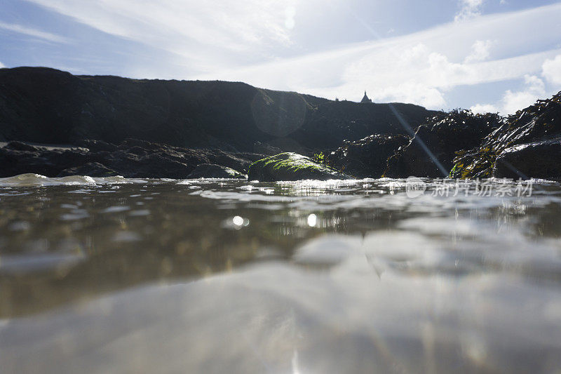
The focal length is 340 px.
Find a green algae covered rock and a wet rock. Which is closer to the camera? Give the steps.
Green algae covered rock: pixel (291, 169), depth ≈ 292.1 cm
Wet rock: pixel (441, 144), depth ≈ 352.8 cm
Compare the depths: 292.1 < 352.8
Answer: green algae covered rock
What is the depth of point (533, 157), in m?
2.308
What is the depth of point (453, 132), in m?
3.570
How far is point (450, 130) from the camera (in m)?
3.591
